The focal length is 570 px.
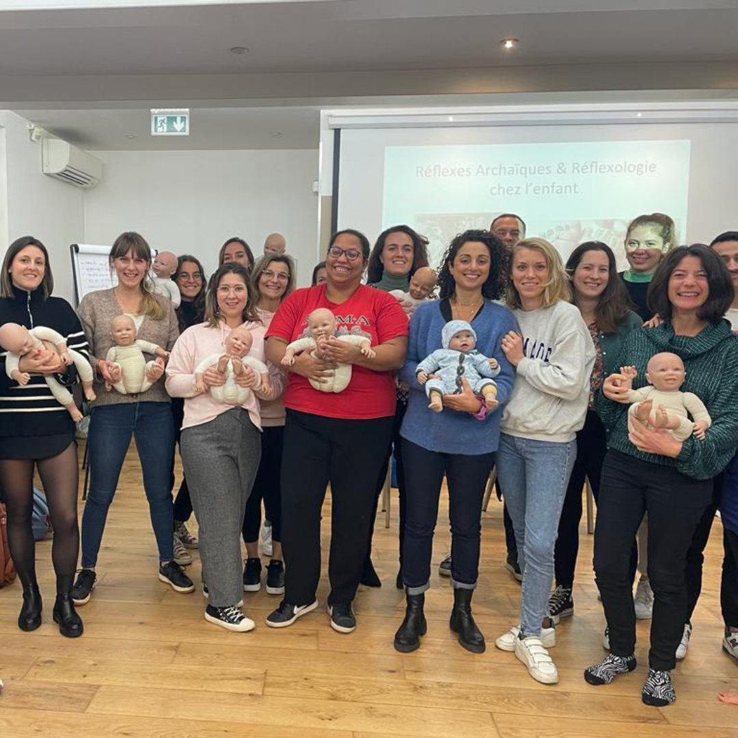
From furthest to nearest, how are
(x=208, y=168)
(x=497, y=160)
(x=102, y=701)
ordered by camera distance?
1. (x=208, y=168)
2. (x=497, y=160)
3. (x=102, y=701)

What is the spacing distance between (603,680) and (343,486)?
121 cm

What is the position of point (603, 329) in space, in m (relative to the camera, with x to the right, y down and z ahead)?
(0.95, -0.16, 2.30)

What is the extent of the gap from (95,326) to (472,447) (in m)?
1.67

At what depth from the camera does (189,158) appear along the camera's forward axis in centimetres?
672

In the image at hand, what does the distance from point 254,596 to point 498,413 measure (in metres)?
1.47

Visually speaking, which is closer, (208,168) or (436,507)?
(436,507)

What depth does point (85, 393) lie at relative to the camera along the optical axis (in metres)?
2.32

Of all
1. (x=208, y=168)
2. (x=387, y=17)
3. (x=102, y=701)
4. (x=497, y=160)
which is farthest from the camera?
(x=208, y=168)

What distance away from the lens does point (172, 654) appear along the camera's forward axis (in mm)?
2211

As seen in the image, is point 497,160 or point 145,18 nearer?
point 145,18

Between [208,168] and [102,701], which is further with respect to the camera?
[208,168]

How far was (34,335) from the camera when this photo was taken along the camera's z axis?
2156mm

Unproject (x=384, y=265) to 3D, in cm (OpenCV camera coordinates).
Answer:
(8, -51, 280)

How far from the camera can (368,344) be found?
216cm

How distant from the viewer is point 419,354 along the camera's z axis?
2.27 m

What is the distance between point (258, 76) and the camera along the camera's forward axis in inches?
117

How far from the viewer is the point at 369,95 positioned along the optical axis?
296cm

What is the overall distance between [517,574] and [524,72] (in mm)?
2542

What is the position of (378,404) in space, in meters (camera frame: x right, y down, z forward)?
(0.04, 0.14, 2.30)

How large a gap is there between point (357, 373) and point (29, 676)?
1616 millimetres

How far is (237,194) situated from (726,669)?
246 inches

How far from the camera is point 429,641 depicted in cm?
236
